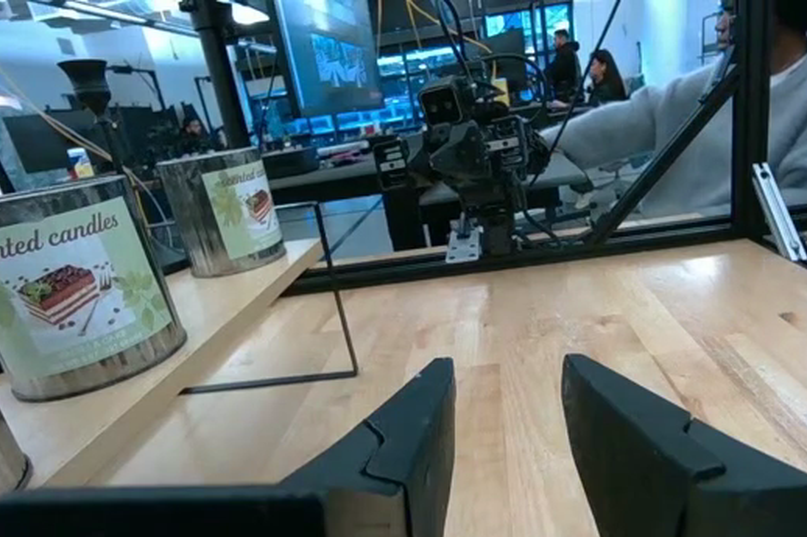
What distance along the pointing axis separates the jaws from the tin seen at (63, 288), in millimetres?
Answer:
99
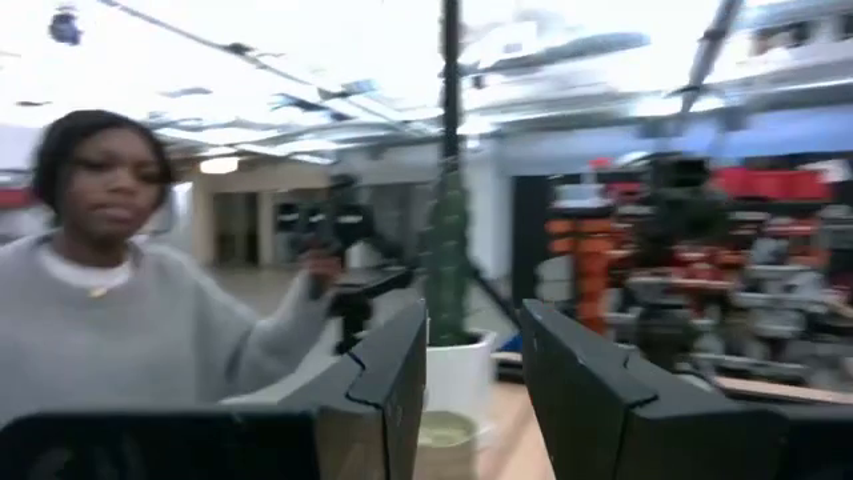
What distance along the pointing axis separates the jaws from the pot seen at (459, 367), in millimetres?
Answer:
348
